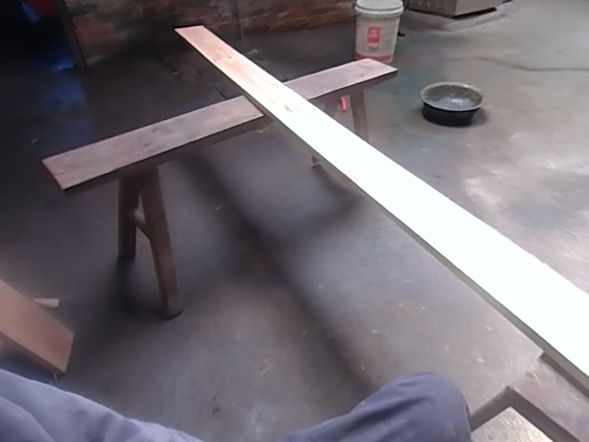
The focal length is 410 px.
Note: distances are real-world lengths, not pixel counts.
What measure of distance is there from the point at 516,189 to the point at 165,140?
143.6 cm

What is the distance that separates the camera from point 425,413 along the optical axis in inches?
19.20

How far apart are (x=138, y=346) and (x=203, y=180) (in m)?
0.715

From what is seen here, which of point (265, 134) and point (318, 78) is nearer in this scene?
point (318, 78)

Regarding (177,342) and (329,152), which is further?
(177,342)

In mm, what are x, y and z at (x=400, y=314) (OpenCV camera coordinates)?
(318, 280, 1219)

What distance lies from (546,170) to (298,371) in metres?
1.486

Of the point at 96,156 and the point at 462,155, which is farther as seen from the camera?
the point at 462,155

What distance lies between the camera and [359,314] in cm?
122.6

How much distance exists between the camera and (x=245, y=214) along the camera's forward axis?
62.57 inches

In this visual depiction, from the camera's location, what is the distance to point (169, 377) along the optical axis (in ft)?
3.682

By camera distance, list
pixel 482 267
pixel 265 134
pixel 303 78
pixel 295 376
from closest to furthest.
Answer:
pixel 482 267 → pixel 295 376 → pixel 303 78 → pixel 265 134

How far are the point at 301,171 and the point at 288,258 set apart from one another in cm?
57.9

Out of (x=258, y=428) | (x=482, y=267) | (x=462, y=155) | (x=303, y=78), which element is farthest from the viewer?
(x=462, y=155)

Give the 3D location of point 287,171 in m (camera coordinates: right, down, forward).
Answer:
(-0.031, -0.231, 1.885)

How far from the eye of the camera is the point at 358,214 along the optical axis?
161.3 centimetres

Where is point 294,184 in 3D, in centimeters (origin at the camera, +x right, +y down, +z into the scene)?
(0.0, -16.0, 177.5)

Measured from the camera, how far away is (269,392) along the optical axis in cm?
105.8

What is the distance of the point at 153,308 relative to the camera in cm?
125.8

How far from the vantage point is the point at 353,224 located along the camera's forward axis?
5.114 feet

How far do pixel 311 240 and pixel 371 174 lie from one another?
0.631 m

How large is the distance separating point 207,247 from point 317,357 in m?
0.633

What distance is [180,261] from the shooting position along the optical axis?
1495 millimetres
